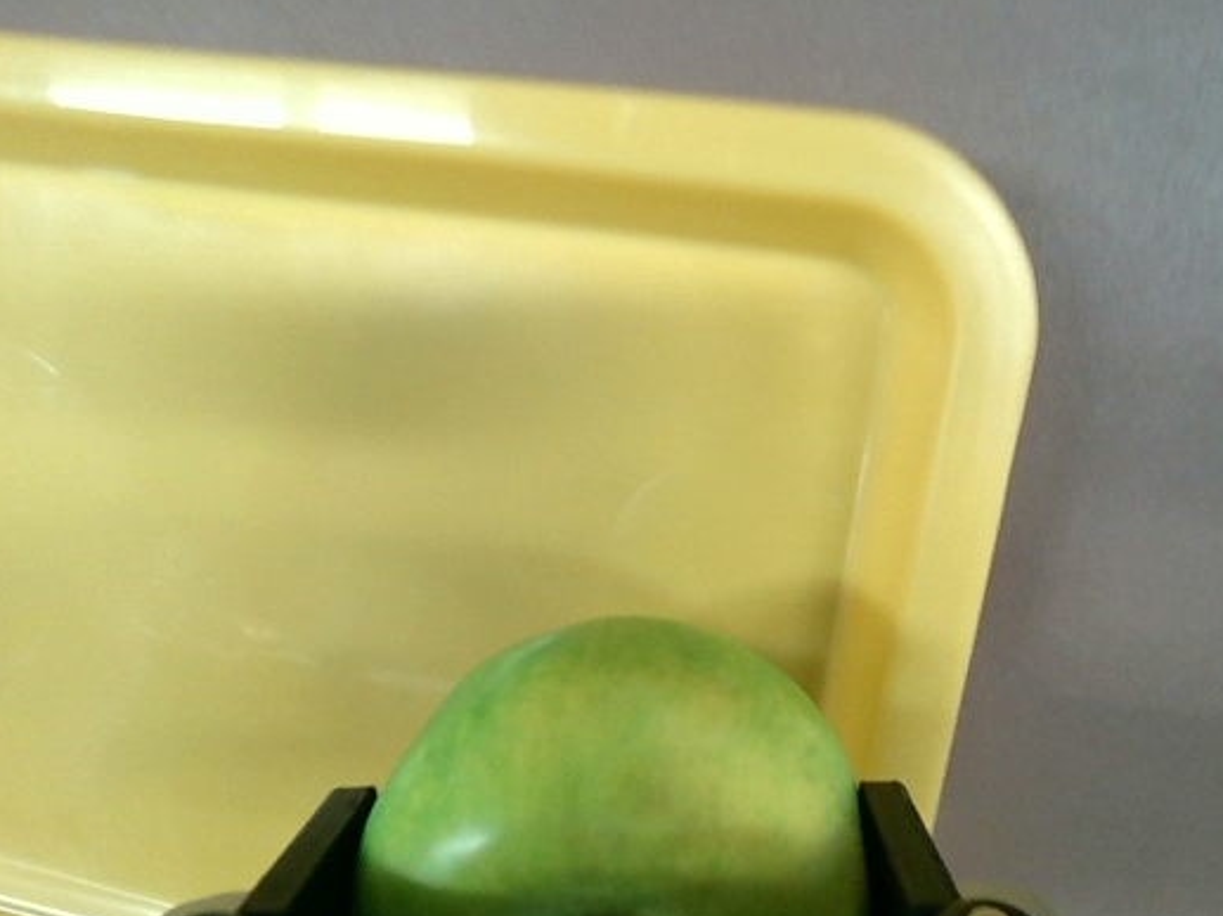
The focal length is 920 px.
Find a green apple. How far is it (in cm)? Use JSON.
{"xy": [613, 850], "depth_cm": 12.0}
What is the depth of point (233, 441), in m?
0.218
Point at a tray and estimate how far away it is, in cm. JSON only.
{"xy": [339, 379], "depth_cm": 21.0}
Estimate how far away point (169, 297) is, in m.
0.213
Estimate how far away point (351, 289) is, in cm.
20.4
